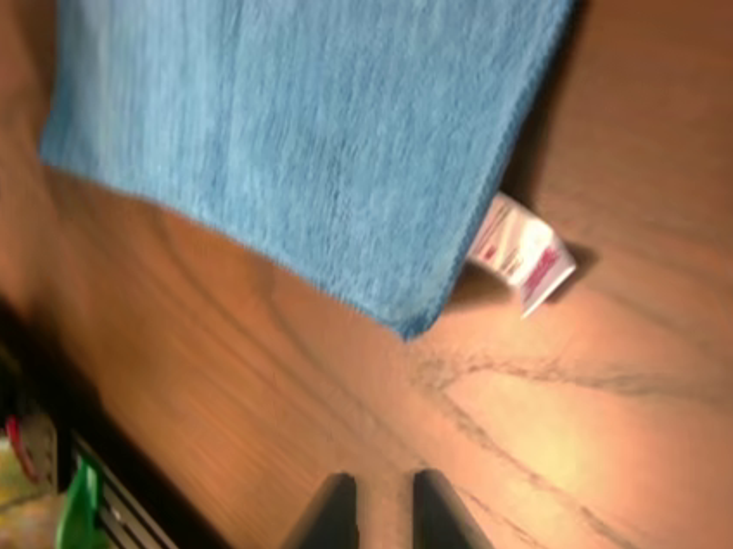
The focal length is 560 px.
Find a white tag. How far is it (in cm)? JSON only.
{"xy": [517, 249], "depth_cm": 16.6}
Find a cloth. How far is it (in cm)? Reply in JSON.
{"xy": [306, 119], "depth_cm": 21.2}
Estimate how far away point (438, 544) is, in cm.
6.8
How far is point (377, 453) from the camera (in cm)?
22.0
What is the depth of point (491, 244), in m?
0.171
